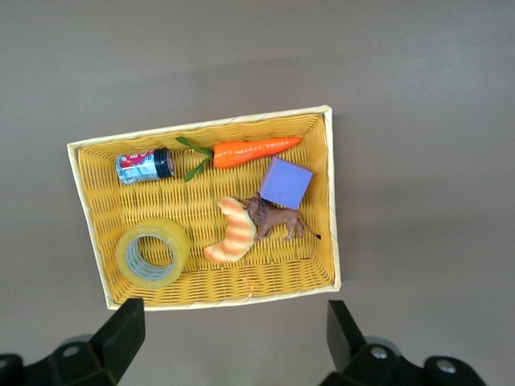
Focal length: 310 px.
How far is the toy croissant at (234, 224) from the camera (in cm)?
52.9
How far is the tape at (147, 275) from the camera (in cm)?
49.9
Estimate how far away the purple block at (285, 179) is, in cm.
46.1
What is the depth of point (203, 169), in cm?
52.1
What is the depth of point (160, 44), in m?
0.486
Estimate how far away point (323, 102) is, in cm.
50.4
